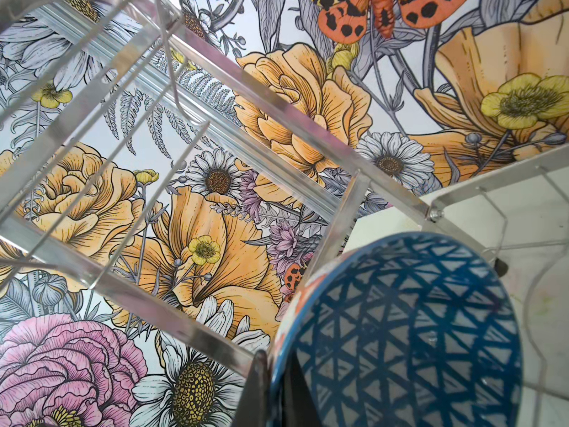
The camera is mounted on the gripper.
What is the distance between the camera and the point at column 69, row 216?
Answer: 17.0 in
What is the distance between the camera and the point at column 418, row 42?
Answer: 9.6 in
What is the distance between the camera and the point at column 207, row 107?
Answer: 20.4 in
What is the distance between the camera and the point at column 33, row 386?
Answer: 14.6 in
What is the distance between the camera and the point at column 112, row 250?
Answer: 17.3 in
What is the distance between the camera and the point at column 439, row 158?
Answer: 13.3 in
